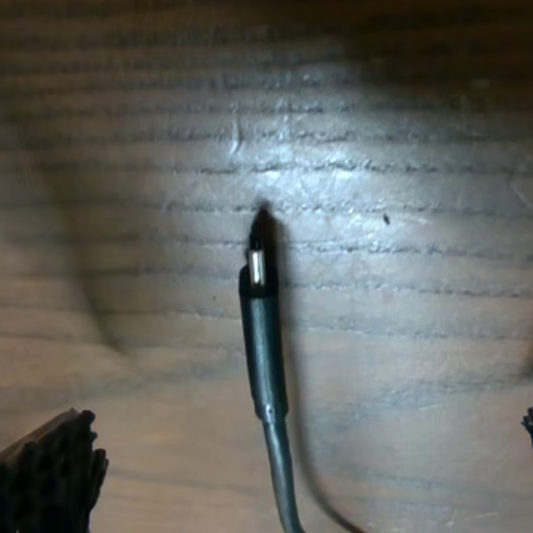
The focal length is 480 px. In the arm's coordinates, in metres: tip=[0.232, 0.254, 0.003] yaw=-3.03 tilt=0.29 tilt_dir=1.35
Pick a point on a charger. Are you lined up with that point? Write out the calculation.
Charger: at (264, 356)
Spot straight below the gripper: (302, 375)
Offset right in the picture ≈ -0.006 m
Offset up in the picture ≈ 0.023 m
Picture right, in the arm's axes = (cos(yaw), sin(yaw)) = (cos(-3.03), sin(-3.03)) = (-0.994, -0.111)
Picture up, in the arm's axes = (-sin(yaw), cos(yaw)) = (0.111, -0.994)
Move = offset right × picture right + offset up × picture up = -0.006 × (-0.994, -0.111) + 0.023 × (0.111, -0.994) = (0.009, -0.022) m
New position = tip + move = (0.232, 0.254) + (0.009, -0.022) = (0.241, 0.232) m
Length of the move = √(0.009² + (-0.022)²) = 0.024 m
Lined up (within 0.02 m)? 0.024 ≥ 0.02, so no
